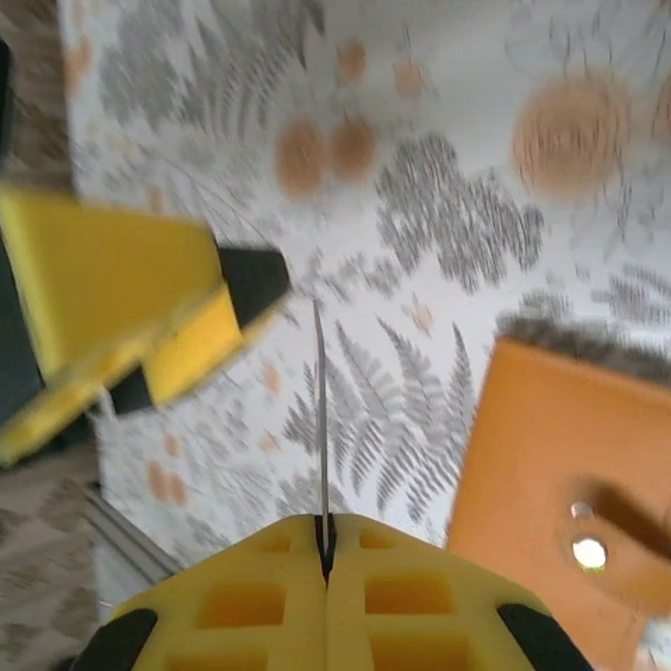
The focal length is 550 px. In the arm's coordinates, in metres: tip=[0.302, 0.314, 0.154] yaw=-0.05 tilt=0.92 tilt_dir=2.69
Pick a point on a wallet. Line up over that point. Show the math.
Wallet: at (589, 457)
Spot straight below the gripper: (625, 410)
Offset right in the image ≈ -0.010 m
Offset up in the image ≈ -0.019 m
Image right, in the arm's axes = (cos(yaw), sin(yaw)) = (cos(-0.05), sin(-0.05)) = (0.999, -0.050)
Image up, in the arm's axes = (-sin(yaw), cos(yaw)) = (0.050, 0.999)
Move = offset right × image right + offset up × image up = -0.010 × (0.999, -0.050) + (-0.019) × (0.050, 0.999) = (-0.011, -0.018) m
Target = tip + move = (0.302, 0.314) + (-0.011, -0.018) = (0.291, 0.296) m
Length of the move = √((-0.011)² + (-0.018)²) = 0.021 m
Lined up already (within 0.02 m)? 0.021 ≥ 0.02, so no
